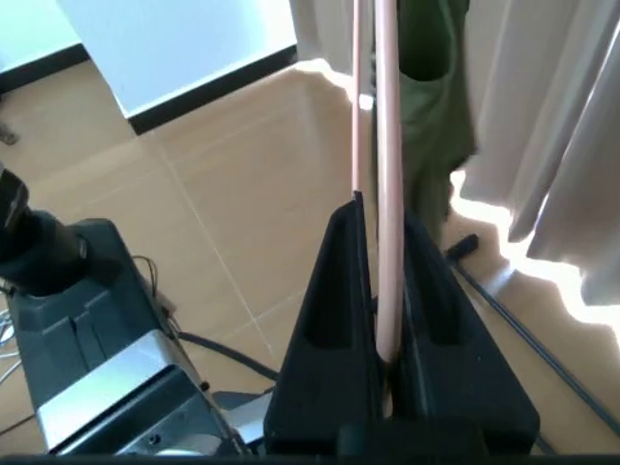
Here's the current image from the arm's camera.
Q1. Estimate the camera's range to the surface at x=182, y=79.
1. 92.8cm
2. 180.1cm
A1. 2

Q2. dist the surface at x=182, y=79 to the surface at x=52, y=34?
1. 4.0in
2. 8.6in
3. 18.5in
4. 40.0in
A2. 4

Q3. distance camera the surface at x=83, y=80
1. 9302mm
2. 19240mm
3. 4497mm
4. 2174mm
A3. 4

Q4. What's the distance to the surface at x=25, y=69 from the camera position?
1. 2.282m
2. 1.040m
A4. 1

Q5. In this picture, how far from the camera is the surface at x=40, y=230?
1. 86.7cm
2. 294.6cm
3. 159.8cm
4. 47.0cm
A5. 4

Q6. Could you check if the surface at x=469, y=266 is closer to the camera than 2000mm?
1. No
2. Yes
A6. 2

